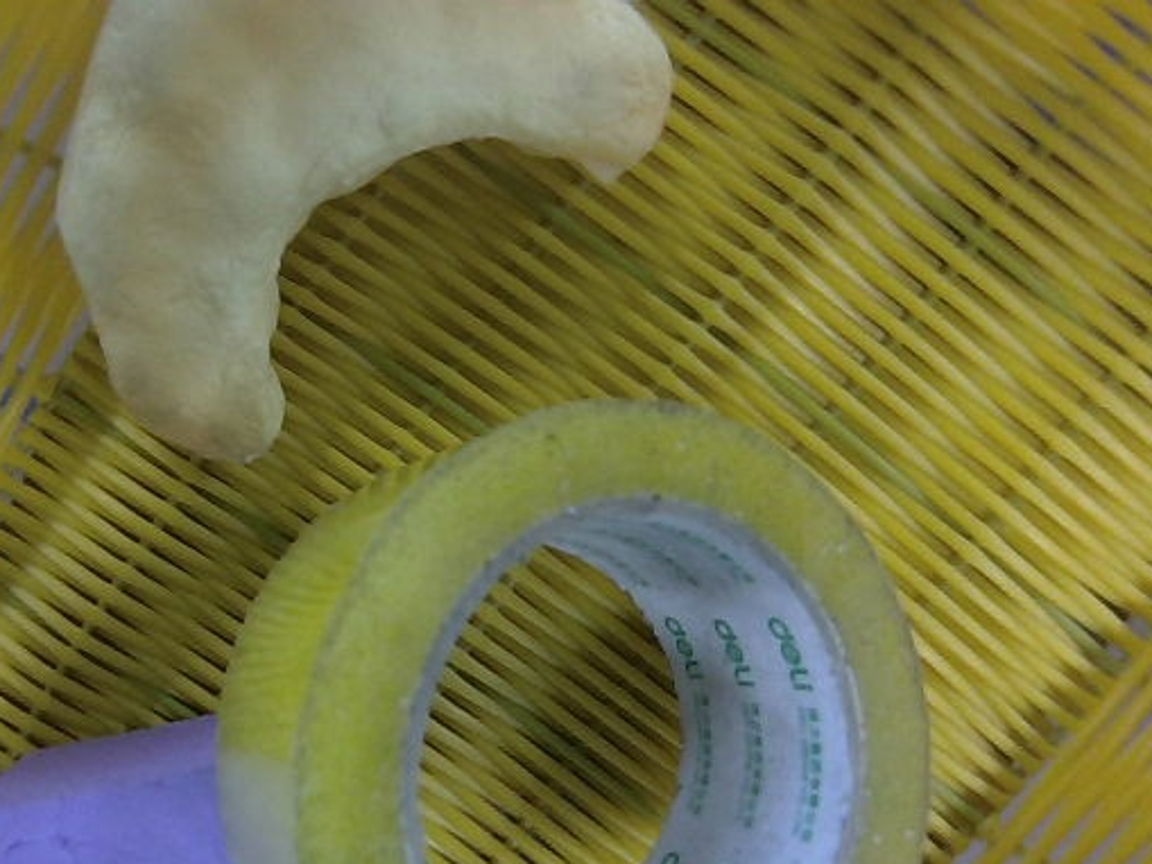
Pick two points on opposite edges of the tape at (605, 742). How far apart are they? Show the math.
Real size ≈ 11.6 cm
Edge pixels: (222, 742), (924, 742)
Apparent size = 924 - 222 = 702 px
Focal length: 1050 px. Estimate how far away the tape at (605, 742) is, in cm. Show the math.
Distance from the camera = focal length × real size / apparent size = 1050 × 11.6 / 702 = 17.4 cm
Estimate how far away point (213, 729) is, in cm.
21.1
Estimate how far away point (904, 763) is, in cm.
17.7
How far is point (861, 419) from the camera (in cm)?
21.7
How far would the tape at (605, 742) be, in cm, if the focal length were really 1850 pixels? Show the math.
Distance from the camera = focal length × real size / apparent size = 1850 × 11.6 / 702 = 30.6 cm
